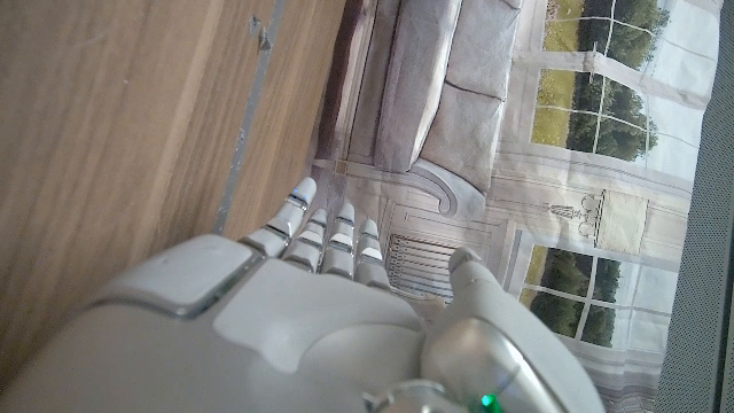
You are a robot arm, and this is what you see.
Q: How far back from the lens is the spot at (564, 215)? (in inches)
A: 20.8
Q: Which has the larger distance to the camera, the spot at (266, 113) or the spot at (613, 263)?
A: spot at (613, 263)
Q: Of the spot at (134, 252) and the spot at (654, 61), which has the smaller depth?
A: spot at (134, 252)
